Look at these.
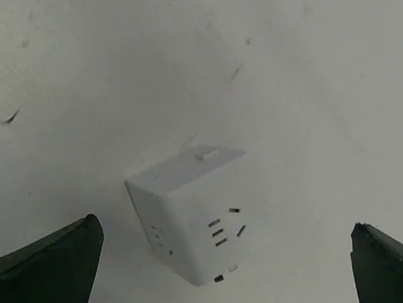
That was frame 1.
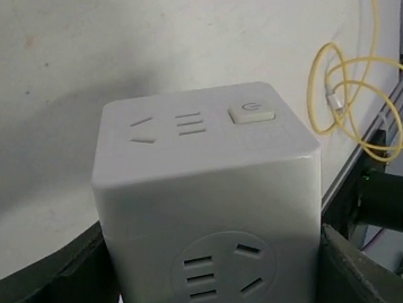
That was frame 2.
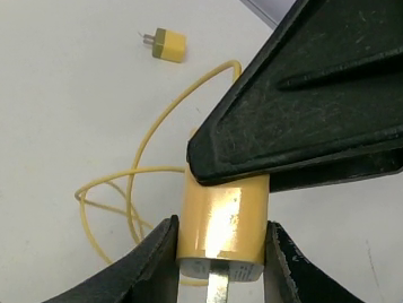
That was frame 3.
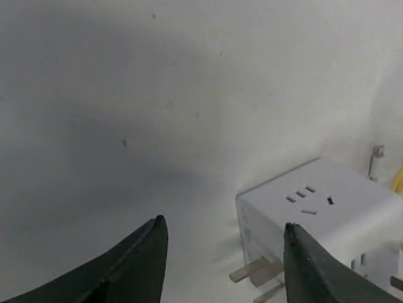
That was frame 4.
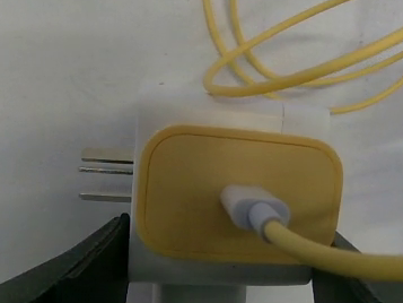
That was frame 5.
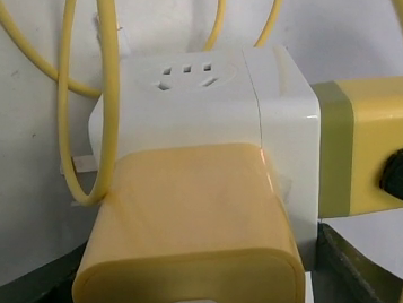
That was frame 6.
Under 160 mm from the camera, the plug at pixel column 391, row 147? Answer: Yes
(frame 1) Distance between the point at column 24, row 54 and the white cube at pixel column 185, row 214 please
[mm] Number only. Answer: 121
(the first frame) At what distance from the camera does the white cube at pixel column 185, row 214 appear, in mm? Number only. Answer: 233
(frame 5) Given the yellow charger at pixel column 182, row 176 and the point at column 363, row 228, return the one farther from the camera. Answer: point at column 363, row 228
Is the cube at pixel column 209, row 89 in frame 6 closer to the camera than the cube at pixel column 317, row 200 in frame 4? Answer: Yes
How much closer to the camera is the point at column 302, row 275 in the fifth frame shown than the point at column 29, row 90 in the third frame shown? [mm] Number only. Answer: 438
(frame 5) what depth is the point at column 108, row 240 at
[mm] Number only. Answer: 123
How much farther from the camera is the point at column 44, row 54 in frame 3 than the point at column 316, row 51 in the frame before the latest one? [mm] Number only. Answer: 397
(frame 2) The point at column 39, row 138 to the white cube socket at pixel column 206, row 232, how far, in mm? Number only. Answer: 95
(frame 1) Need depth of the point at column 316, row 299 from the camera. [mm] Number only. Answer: 366
